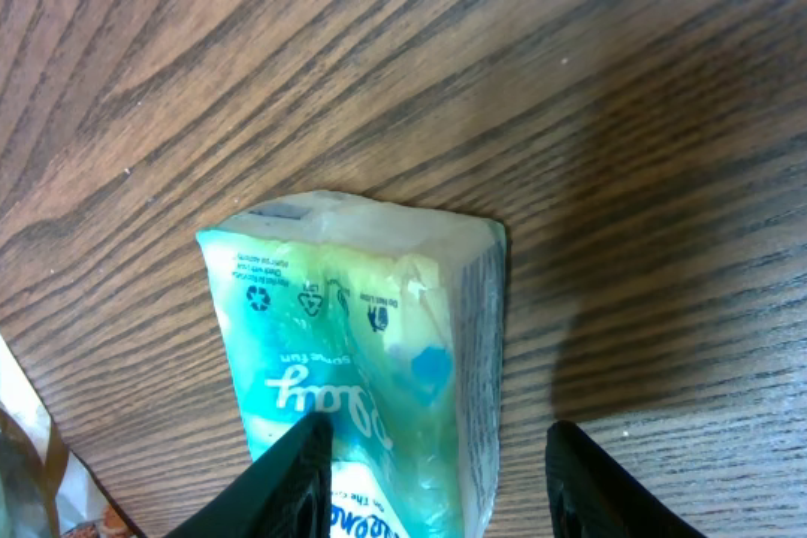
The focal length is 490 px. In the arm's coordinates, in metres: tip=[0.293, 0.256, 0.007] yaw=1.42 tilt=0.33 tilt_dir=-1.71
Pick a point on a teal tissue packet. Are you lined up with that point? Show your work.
Teal tissue packet: pixel (357, 359)
Going straight down, the gripper lands at: (450, 444)
Error right in the image ≈ -0.014 m
Error up in the image ≈ 0.022 m
Image right, in the arm's axes = (cos(yaw), sin(yaw)) = (cos(1.42), sin(1.42)) = (0.150, 0.989)
Image up, in the arm's axes = (-sin(yaw), cos(yaw)) = (-0.989, 0.150)
Move = error right · image right + error up · image up = -0.014 · (0.150, 0.989) + 0.022 · (-0.989, 0.150) = (-0.024, -0.011) m
Target = tip + move = (0.293, 0.256) + (-0.024, -0.011) = (0.269, 0.245) m
Length of the move = √((-0.024)² + (-0.011)²) = 0.026 m
Lined up (within 0.02 m)? 0.026 ≥ 0.02, so no
